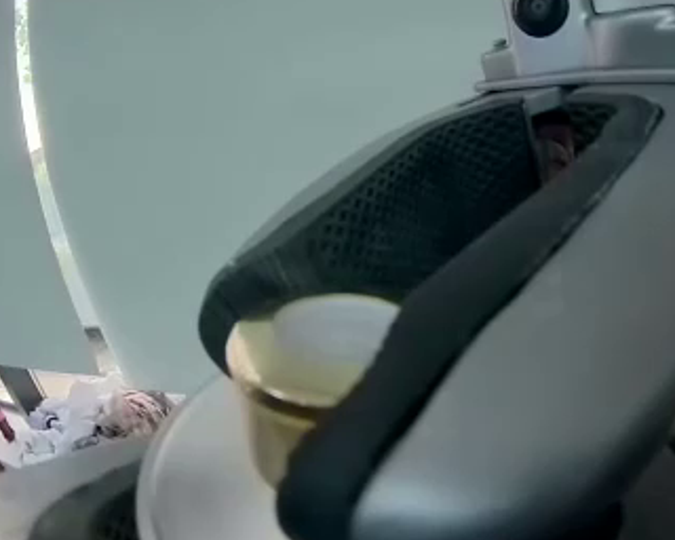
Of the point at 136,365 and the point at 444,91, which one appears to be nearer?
the point at 444,91

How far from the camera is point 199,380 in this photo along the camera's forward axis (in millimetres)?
799

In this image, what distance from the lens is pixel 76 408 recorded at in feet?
2.458

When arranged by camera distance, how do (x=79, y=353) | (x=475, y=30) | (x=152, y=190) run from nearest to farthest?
(x=475, y=30)
(x=152, y=190)
(x=79, y=353)

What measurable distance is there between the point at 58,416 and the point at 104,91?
4.082ft

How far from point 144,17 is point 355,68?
1.574ft

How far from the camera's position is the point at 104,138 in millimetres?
603

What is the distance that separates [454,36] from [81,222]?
94.7 centimetres

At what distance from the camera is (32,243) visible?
706 millimetres

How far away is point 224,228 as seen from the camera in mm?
652

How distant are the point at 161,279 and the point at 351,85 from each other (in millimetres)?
604

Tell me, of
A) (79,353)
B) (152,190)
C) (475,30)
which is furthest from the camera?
(79,353)

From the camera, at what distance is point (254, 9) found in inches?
19.83

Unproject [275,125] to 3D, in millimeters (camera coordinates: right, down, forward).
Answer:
(-119, -280, 577)

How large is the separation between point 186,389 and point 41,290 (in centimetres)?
55.2

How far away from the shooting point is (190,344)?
76.1 centimetres

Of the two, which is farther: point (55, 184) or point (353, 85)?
point (55, 184)

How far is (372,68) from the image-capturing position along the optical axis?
0.531 metres

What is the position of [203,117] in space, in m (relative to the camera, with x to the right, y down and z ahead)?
(-0.271, -0.312, 0.579)

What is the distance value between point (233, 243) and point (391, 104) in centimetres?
42.6

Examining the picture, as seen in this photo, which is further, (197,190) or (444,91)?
(197,190)

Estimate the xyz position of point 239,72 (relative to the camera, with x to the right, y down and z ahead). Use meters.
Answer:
(-0.190, -0.387, 0.547)

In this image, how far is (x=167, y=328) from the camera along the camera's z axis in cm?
75.2
